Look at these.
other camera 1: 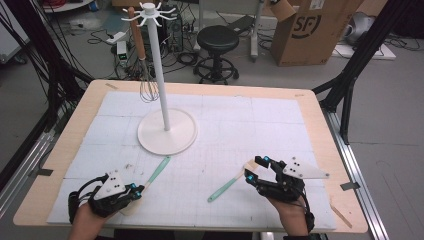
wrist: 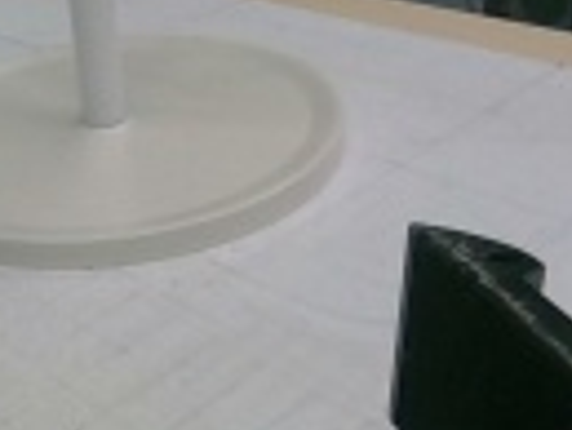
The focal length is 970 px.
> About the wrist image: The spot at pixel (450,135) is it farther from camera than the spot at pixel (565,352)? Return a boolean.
True
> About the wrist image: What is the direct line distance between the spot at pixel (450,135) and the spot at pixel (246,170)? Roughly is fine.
Somewhere around 0.10 m.
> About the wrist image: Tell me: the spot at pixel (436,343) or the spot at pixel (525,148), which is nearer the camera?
It's the spot at pixel (436,343).
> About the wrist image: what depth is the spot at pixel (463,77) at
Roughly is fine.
Roughly 0.49 m.
